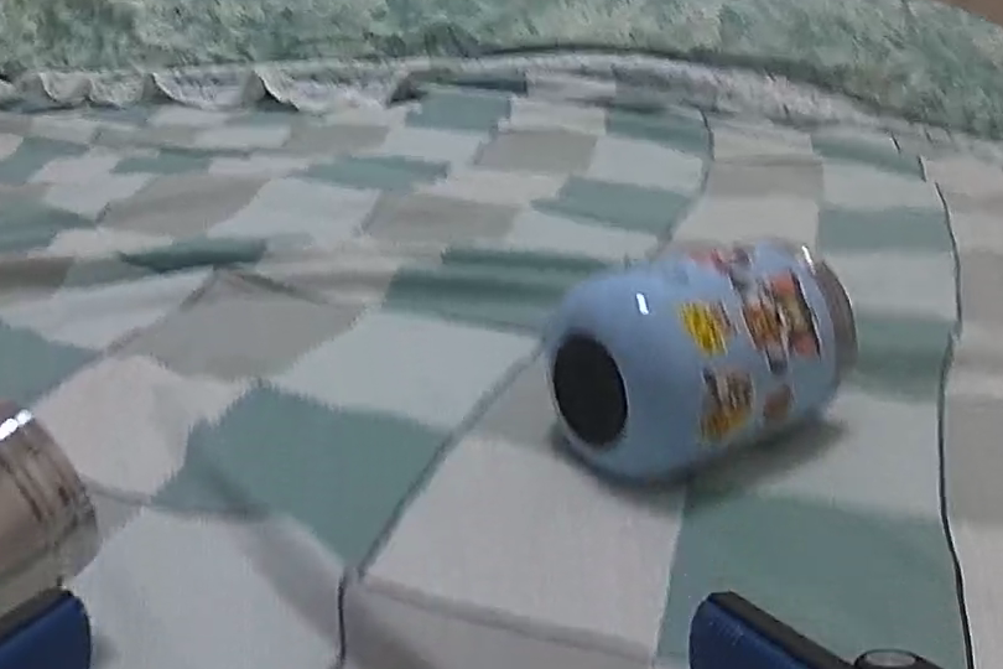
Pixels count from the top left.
Operator: If you swept your gaze across the photo from one side edge to the other, which edge, right or left, should you start from to reach the pale blue stickered cup as early as possible?
[A] left
[B] right
Robot: [B]
Operator: Which vertical edge of the picture, right or left, is nearest to the pale blue stickered cup?
[A] left
[B] right
Robot: [B]
